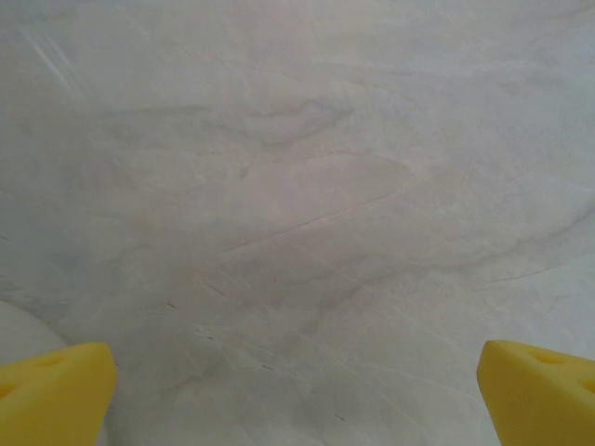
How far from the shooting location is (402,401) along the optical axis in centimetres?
16.3

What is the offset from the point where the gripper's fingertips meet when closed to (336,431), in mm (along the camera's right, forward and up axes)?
(18, 66, -56)

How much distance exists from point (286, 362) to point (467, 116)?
18.8 centimetres

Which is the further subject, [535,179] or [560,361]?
[535,179]

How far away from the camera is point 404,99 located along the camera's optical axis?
245 millimetres

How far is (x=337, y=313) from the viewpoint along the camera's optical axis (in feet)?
0.60

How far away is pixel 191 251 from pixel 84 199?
0.269 feet

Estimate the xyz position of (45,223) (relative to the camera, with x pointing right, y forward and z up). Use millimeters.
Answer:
(-150, 219, 0)

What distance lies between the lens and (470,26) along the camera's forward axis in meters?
0.27

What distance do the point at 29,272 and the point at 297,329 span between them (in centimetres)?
15.6

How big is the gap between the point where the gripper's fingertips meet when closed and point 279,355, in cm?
8.7

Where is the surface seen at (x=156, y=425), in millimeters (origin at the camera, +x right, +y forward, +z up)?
(-62, 165, -92)

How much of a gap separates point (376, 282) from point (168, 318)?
10.8 centimetres

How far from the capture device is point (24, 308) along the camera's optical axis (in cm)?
19.5

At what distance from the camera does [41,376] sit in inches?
2.80

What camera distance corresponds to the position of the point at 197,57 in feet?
0.92

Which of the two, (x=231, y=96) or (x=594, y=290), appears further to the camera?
(x=231, y=96)

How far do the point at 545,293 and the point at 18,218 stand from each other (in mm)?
300

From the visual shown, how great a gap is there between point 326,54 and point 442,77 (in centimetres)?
8.5

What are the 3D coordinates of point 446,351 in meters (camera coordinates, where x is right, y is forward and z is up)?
(0.073, 0.171, -0.060)

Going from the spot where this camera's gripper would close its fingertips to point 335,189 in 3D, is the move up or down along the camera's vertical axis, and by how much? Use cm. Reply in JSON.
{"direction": "up", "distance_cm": 5.6}

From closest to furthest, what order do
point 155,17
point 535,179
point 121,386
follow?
point 121,386 < point 535,179 < point 155,17

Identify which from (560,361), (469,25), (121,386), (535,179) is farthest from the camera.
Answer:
(469,25)

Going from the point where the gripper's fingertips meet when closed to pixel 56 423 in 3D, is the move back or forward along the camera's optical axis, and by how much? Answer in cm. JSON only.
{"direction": "back", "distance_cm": 2.1}

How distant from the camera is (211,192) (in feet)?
0.72

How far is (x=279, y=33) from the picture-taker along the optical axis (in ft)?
0.94
